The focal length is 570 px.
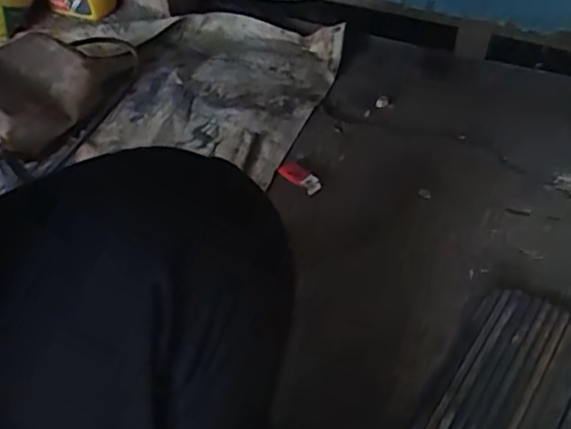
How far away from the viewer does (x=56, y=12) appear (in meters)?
1.56

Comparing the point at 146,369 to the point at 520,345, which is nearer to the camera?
the point at 146,369

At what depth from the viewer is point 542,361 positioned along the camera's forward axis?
669 millimetres

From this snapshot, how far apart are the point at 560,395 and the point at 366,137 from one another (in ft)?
1.77

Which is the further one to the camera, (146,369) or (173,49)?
(173,49)

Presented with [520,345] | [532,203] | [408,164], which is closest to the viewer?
[520,345]

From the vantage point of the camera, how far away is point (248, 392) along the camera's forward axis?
0.998ft

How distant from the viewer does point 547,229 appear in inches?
31.59

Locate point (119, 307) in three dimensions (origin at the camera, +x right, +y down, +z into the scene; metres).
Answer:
(-0.085, 0.047, 0.294)

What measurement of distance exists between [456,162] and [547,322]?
0.35 meters

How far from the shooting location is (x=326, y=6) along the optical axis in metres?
1.33

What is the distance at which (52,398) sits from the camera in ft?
1.06

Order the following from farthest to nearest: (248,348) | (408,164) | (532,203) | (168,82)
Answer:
(168,82), (408,164), (532,203), (248,348)

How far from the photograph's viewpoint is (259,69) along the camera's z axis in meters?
1.29

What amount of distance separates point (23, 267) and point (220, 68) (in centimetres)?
109.5

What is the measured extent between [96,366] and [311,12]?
1.23 m

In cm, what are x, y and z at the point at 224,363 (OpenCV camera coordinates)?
(-3.1, 7.7, 29.8)

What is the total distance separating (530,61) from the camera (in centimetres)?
109.2

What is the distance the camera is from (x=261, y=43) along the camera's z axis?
1.34 meters

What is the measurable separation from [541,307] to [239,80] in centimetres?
81.3

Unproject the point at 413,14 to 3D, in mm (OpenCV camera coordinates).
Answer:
(252, -393, 1131)

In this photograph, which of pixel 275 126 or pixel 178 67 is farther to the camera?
pixel 178 67

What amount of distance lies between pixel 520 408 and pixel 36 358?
1.686ft
